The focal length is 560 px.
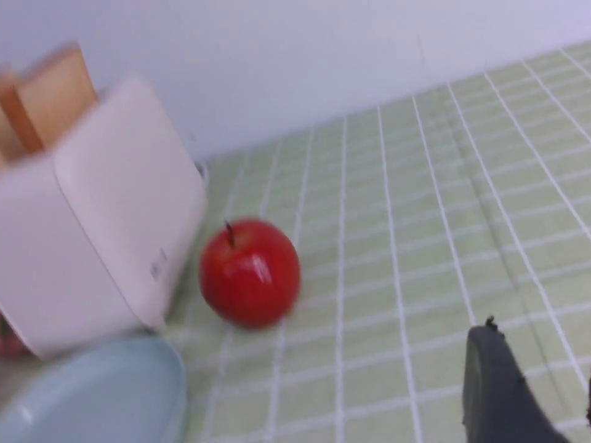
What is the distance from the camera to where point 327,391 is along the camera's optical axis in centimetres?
35.9

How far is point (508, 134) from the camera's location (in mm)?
536

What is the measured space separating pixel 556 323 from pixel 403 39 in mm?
499

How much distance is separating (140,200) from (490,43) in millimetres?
496

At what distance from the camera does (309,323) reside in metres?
0.421

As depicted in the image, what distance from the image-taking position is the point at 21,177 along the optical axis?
0.427m

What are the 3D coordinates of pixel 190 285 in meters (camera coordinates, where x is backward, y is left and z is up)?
(-0.533, 0.099, -0.061)

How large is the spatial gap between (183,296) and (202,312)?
42 mm

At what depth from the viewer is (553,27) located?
0.696 metres

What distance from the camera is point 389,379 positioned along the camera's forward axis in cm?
34.6

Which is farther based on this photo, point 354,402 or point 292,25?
point 292,25

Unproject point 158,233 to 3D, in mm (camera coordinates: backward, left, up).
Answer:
(-499, 120, -11)

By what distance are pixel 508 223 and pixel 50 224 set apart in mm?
351

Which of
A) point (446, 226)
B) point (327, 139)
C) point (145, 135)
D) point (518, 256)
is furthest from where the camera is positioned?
point (327, 139)

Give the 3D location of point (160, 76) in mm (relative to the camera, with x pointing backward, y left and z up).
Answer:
(-792, 186, 200)

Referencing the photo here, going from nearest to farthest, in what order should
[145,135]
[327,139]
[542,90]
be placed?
[145,135] < [542,90] < [327,139]

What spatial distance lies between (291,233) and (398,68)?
1.089 ft

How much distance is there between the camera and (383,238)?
0.473 metres

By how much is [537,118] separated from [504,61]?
20.6 cm

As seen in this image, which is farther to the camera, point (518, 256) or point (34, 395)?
point (34, 395)

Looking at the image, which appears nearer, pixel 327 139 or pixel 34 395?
pixel 34 395

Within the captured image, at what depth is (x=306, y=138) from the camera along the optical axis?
730mm

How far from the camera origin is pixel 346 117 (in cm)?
73.7
